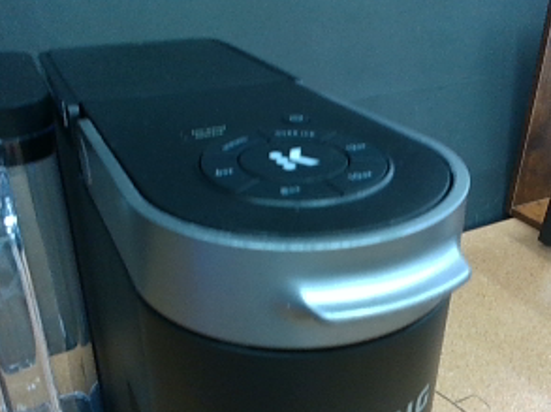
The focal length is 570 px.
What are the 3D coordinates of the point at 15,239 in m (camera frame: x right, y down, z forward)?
(-0.112, 0.015, 0.254)

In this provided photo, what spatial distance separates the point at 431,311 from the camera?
0.183m

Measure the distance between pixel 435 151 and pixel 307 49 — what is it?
442mm

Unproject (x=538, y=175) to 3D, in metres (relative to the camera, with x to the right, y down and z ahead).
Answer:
(0.380, -0.043, 0.828)

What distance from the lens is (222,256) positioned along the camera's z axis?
155 millimetres

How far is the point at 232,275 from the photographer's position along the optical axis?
0.157m

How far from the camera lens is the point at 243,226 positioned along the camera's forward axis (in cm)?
16.0

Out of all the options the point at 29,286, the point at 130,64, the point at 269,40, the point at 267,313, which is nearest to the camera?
the point at 267,313

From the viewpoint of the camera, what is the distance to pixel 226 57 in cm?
35.3

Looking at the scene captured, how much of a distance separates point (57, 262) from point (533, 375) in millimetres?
445

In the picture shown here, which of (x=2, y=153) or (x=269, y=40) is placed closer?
(x=2, y=153)

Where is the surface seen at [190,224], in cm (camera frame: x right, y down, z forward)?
(-2.4, 0.5, 16.2)

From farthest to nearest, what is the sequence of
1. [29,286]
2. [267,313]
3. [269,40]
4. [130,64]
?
[269,40], [130,64], [29,286], [267,313]

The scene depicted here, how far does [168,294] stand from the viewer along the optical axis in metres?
0.172

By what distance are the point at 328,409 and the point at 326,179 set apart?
0.072m

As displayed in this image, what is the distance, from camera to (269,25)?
1.966 ft

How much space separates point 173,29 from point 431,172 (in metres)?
0.419

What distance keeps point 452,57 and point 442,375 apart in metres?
0.390

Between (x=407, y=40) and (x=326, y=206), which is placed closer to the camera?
(x=326, y=206)

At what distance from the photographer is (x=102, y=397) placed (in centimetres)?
36.6

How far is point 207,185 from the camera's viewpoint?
18.5 centimetres

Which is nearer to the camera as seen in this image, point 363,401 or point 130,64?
point 363,401

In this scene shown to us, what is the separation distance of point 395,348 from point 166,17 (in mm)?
454
